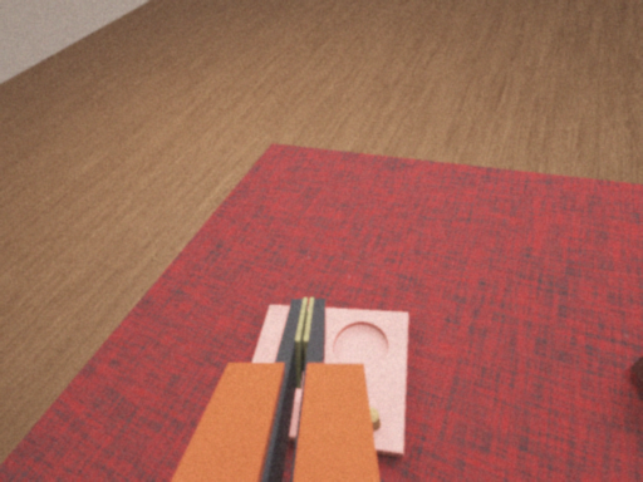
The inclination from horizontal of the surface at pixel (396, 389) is 0 degrees.
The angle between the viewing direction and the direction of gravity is 44 degrees.
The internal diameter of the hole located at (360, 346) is 3 centimetres.
